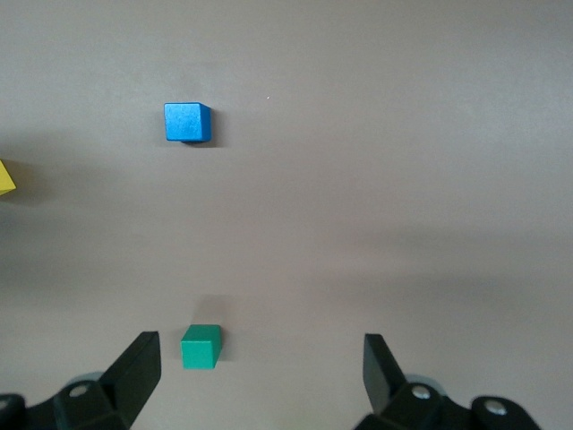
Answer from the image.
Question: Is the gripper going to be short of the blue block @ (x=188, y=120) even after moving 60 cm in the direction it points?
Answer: No.

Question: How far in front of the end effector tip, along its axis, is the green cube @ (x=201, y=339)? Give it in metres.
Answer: 0.348 m.

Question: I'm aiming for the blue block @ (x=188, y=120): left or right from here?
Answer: Left.

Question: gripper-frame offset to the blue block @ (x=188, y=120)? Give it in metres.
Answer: Left: 0.119 m; up: 0.151 m; forward: 0.313 m.

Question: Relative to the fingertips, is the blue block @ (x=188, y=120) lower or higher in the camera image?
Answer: Higher.

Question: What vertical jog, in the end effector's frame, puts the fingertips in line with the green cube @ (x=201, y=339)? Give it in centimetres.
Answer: Down: 17.1 cm.

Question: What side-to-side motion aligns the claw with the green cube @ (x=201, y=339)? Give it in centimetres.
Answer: Left: 11.9 cm.

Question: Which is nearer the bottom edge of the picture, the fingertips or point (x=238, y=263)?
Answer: The fingertips.

